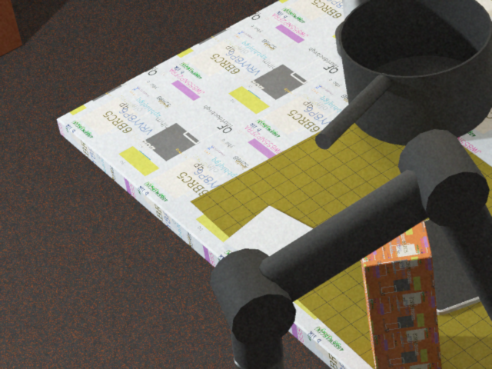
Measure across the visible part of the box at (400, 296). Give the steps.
Real size ≈ 7.4 cm
Edges: (366, 300), (434, 294)
Size in pixels = √((434 − 366)² + (300 − 294)²) = 68 px
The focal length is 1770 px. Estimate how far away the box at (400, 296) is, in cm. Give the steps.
Depth = focal length × real size / size in pixels = 1770 × 7.4 / 68 = 192.6 cm
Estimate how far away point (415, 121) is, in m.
2.27
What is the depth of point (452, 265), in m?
2.11
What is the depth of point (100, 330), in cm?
315.9
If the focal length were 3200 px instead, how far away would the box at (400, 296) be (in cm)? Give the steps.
Depth = focal length × real size / size in pixels = 3200 × 7.4 / 68 = 348.2 cm
